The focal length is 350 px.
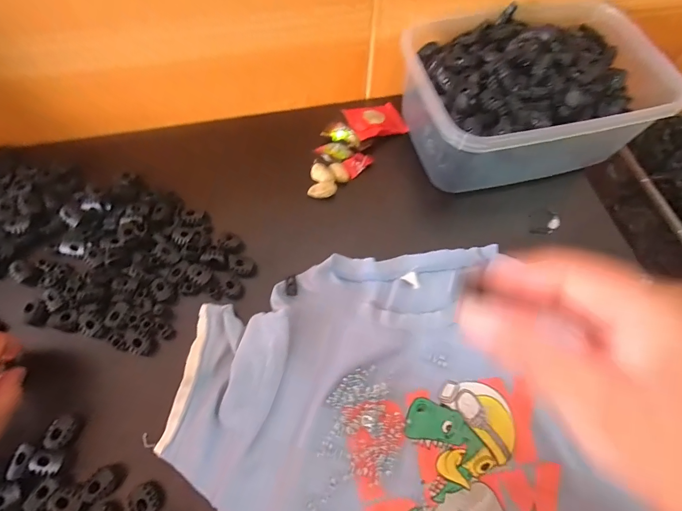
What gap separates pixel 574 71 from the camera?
320 mm

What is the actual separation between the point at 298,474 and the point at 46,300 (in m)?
0.246

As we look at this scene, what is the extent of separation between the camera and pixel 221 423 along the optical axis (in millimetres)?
263

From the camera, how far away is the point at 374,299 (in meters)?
0.306

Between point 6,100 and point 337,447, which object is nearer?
point 337,447

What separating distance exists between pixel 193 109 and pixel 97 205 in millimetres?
146

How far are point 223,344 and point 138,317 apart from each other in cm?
7.6

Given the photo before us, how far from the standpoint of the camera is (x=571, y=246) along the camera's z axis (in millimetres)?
338

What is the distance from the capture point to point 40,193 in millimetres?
332

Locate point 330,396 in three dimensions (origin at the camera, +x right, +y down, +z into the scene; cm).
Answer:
(-0.7, 11.0, 27.3)

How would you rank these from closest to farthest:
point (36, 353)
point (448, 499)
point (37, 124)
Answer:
point (448, 499), point (36, 353), point (37, 124)

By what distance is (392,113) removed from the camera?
1.314 ft

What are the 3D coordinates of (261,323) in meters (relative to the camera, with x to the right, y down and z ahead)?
(-0.061, 0.053, 0.277)

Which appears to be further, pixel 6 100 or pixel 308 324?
pixel 6 100

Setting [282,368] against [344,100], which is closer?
[282,368]

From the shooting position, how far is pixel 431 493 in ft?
0.820

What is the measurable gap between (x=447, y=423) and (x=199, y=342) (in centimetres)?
20.7

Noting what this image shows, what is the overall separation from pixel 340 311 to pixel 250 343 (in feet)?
0.247

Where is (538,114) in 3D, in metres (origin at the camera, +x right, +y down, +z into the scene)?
(0.174, -0.124, 0.301)

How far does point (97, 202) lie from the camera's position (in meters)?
0.326

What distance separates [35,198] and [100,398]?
0.632 ft

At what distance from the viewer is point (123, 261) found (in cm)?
31.0

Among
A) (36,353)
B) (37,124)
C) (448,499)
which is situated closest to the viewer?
(448,499)
